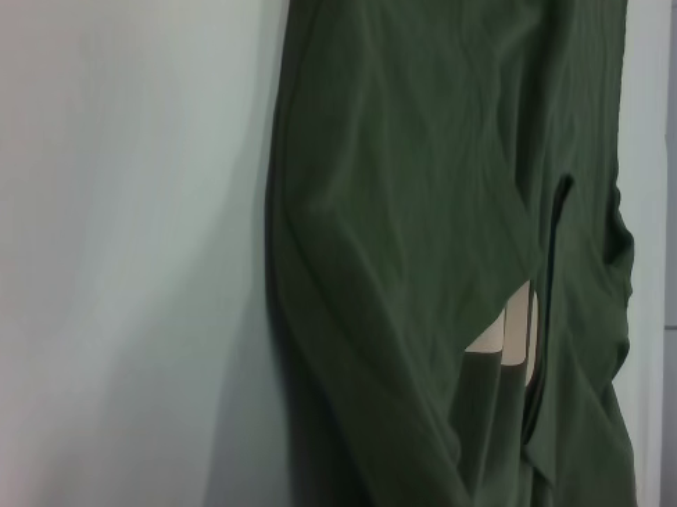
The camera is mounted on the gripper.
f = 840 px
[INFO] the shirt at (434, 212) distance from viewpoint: 11.7 in
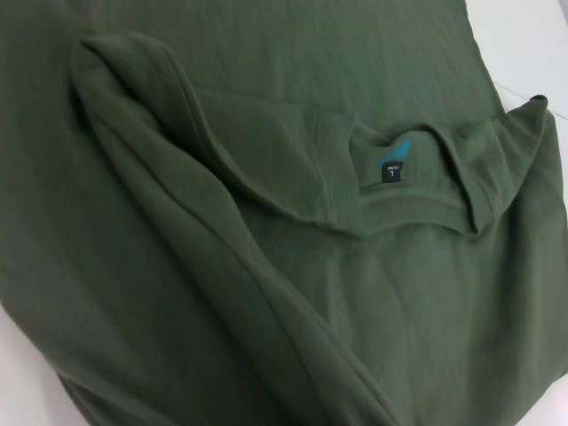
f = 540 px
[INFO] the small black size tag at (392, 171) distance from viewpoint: 14.5 in
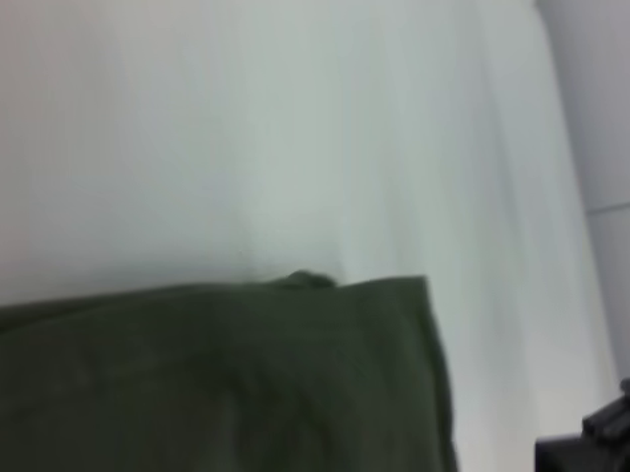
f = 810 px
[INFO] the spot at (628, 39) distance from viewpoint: 29.4 in
